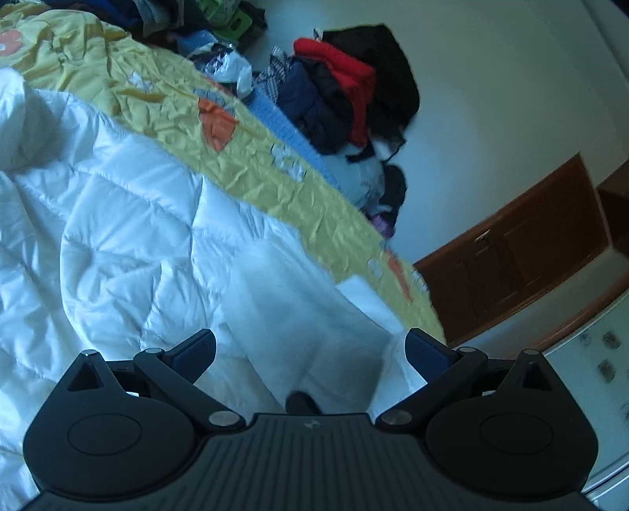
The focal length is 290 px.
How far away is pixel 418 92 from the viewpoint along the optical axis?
1.585 metres

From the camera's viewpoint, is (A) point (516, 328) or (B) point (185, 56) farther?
(A) point (516, 328)

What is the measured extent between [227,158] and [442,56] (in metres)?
2.046

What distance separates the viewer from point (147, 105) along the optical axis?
11.64 inches

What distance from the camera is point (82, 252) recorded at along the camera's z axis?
152 millimetres

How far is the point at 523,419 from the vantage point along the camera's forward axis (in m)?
0.049

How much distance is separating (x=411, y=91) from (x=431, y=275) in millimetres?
1393

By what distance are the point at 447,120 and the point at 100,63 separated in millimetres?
2077

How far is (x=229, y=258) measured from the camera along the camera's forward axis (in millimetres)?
251

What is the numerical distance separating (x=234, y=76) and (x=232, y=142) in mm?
290

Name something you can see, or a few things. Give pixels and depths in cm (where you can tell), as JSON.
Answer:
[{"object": "white duvet", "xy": [117, 235], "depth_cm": 18.2}, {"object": "yellow patterned sheet", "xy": [244, 157], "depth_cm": 43.2}, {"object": "brown wooden door", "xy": [523, 244], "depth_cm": 185.4}, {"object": "smooth white cloth", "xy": [298, 307]}]

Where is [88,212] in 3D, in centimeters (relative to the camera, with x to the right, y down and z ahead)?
(-16.1, -3.5, 16.6)

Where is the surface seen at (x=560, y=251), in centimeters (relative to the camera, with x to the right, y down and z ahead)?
(196.0, -7.6, 172.1)

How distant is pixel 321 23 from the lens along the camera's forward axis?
171.6 cm

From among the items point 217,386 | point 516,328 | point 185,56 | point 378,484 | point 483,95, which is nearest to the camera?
point 378,484

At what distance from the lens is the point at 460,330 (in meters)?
2.283

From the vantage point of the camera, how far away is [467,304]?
218.9cm

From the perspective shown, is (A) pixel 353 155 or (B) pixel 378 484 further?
(A) pixel 353 155
